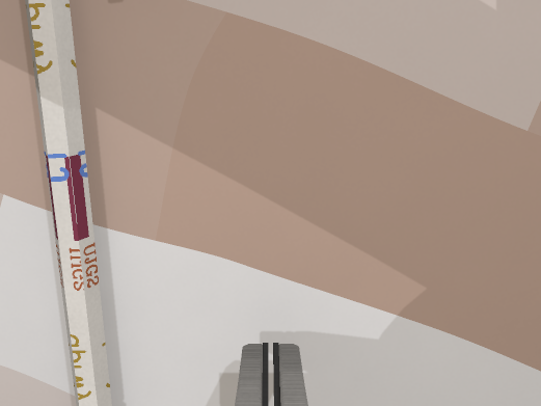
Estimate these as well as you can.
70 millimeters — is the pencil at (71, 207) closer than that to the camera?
no
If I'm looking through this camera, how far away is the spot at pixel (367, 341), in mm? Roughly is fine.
142 millimeters
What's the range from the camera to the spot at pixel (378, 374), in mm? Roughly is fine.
144 millimeters
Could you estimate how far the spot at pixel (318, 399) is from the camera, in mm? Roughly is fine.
146 millimeters
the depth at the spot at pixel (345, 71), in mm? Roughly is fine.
125 millimeters
